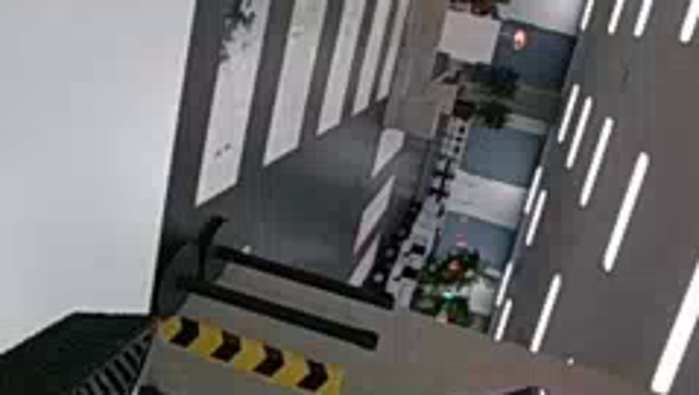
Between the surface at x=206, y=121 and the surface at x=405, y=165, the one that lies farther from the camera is the surface at x=405, y=165.
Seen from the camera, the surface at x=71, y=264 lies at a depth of 59 centimetres.
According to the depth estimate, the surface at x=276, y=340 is 280 centimetres from the camera.
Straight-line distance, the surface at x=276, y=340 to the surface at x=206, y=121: 98 centimetres.
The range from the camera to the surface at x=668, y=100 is 588 centimetres.
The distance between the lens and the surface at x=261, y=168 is 342 centimetres.
